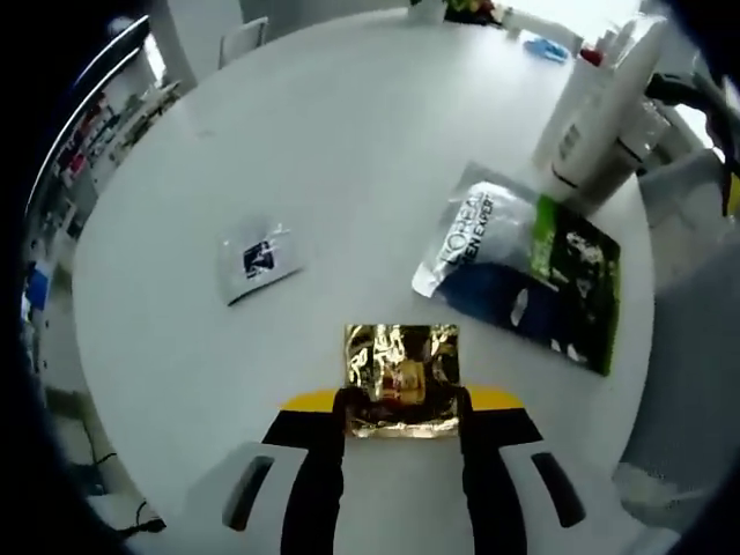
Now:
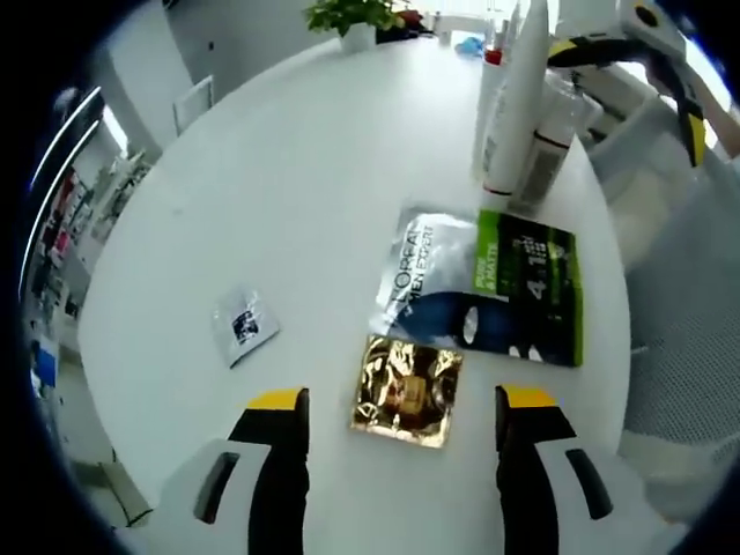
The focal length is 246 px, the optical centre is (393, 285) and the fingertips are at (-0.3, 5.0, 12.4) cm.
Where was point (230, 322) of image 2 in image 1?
[241, 251]
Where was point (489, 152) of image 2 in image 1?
[571, 140]
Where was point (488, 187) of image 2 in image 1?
[558, 174]
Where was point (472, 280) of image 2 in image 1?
[529, 260]
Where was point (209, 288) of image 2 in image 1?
[225, 213]
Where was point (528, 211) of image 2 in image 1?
[585, 210]
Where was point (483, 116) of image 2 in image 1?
[567, 107]
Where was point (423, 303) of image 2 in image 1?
[474, 271]
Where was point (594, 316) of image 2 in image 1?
[624, 329]
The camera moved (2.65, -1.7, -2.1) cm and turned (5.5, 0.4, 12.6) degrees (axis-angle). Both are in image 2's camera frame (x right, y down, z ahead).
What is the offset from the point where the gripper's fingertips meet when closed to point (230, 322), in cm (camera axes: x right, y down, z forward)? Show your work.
In image 1: (241, 251)
Lens distortion: too large to triangulate
Depth ≈ 17.3 cm
Right of the camera ≈ -13.9 cm
Down from the camera ≈ 3.1 cm
Offset = (right, down, depth) − fingertips = (-13.9, 3.1, 17.3) − (-0.3, 5.0, 12.4) = (-13.6, -1.9, 4.9) cm
Would closing now pinch that exact spot? no
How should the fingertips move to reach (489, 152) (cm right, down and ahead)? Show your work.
In image 1: (571, 140)
Lens distortion: too large to triangulate
Depth ≈ 13.8 cm
Right of the camera ≈ 6.4 cm
Down from the camera ≈ -8.9 cm
Offset = (right, down, depth) − fingertips = (6.4, -8.9, 13.8) − (-0.3, 5.0, 12.4) = (6.7, -13.9, 1.4) cm
Would closing now pinch that exact spot? no
